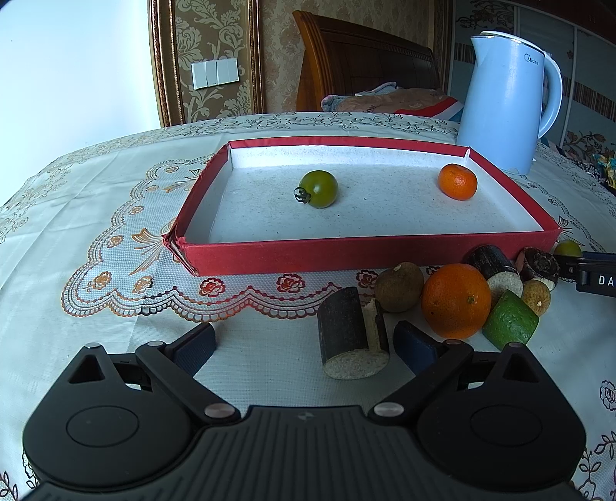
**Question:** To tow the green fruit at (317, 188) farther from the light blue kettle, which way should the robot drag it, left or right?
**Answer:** left

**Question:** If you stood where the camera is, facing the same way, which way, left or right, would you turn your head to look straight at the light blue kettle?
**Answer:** right

